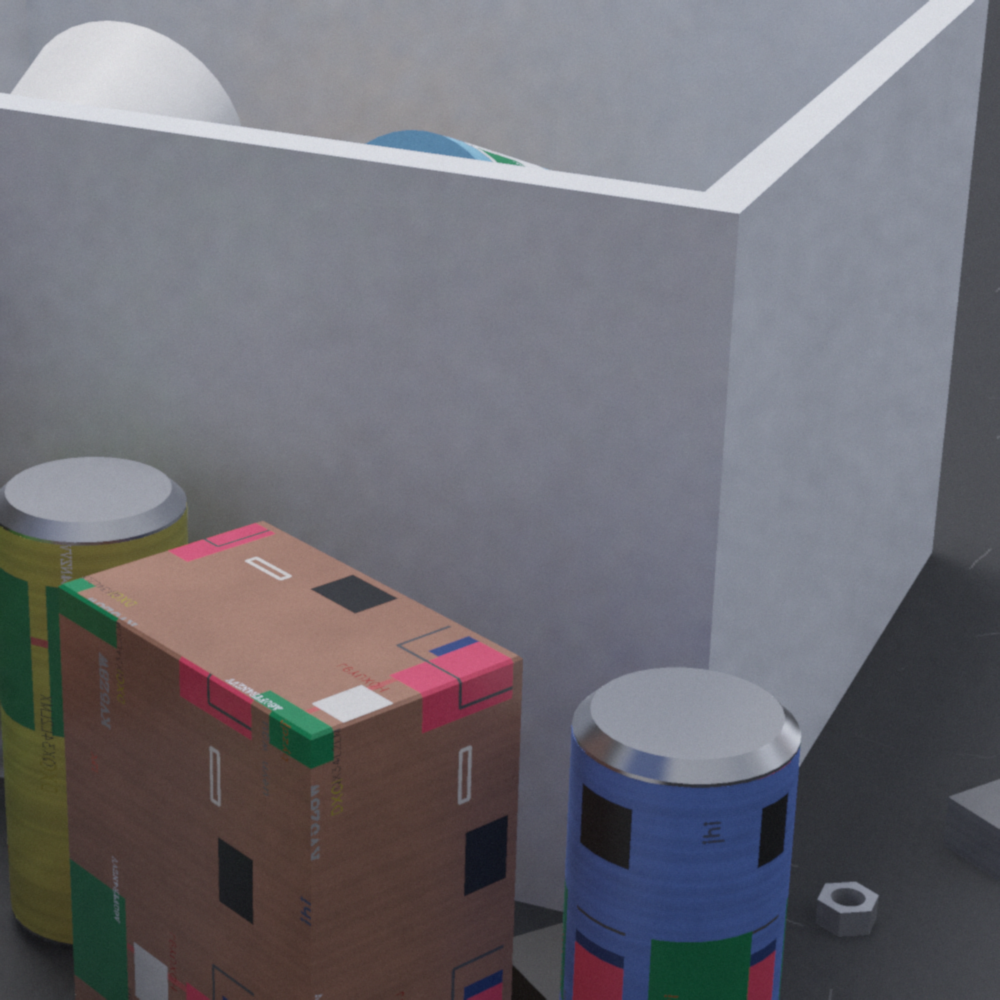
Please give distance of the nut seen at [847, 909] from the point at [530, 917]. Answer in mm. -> 92 mm
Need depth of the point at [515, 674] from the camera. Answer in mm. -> 599 mm
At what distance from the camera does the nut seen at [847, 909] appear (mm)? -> 770 mm
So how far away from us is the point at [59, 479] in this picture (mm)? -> 726 mm
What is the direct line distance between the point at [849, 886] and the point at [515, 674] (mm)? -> 221 mm
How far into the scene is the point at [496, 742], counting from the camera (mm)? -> 602 mm
